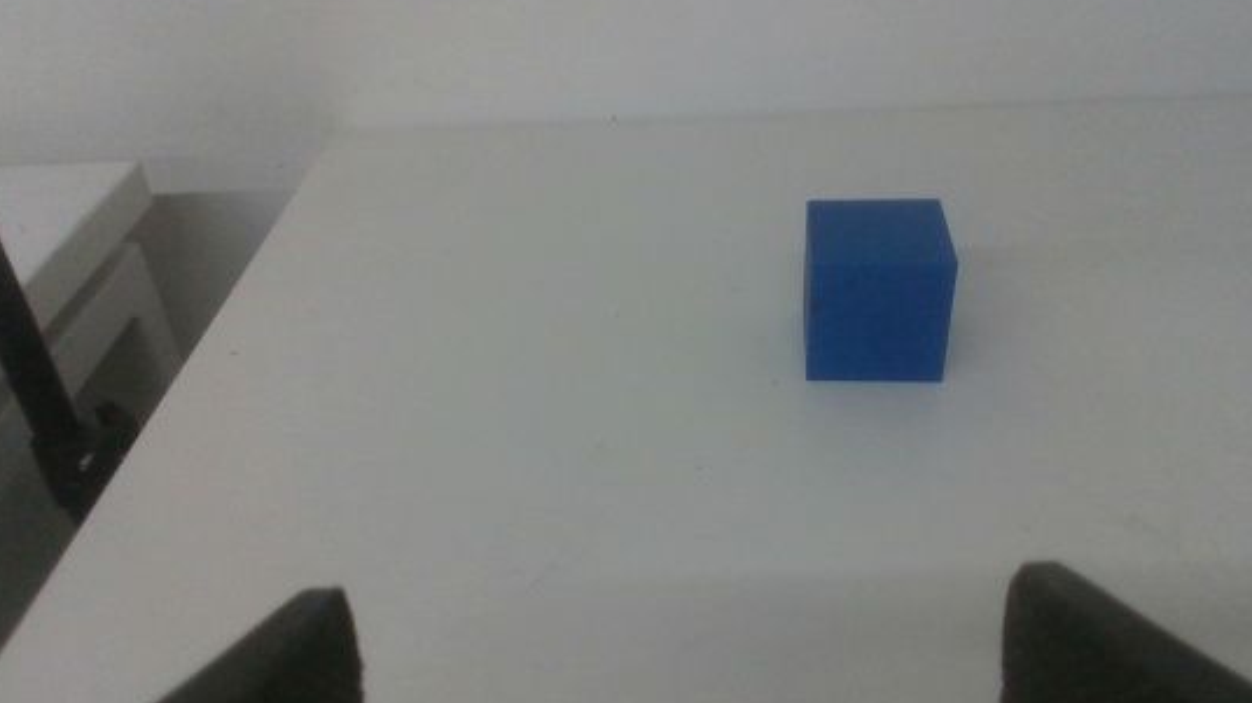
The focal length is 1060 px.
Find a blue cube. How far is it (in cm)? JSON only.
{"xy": [879, 290], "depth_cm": 35.6}
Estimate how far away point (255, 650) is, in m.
0.100
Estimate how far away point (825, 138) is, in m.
0.571
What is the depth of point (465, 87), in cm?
59.1
